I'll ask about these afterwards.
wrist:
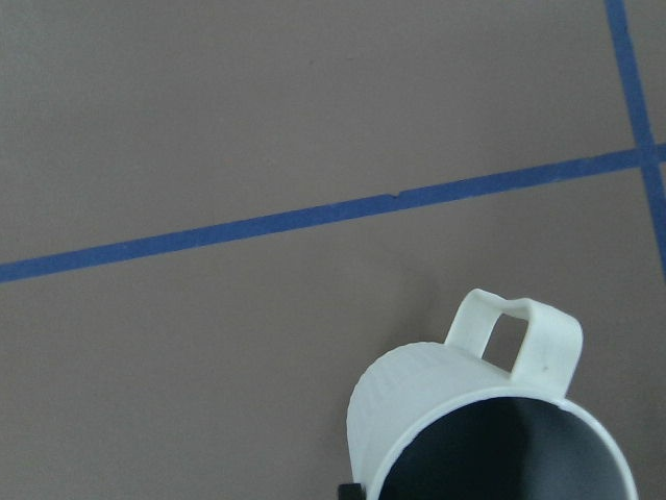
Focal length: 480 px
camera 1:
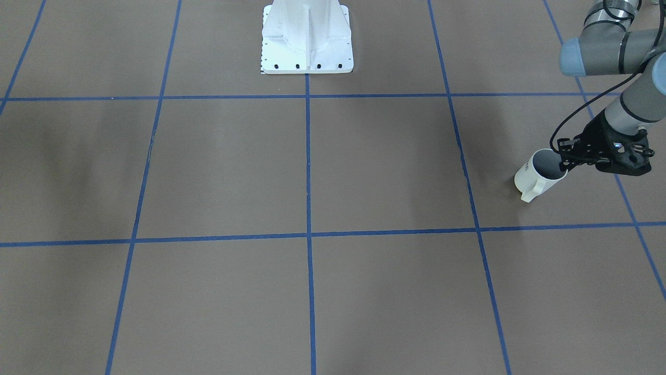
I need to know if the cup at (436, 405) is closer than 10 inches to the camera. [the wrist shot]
Yes.
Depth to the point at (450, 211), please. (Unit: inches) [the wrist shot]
Roughly 10.0 inches.
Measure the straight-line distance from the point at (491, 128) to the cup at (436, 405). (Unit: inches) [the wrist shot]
Roughly 6.1 inches.
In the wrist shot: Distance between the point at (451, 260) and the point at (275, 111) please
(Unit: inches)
Roughly 4.8 inches.
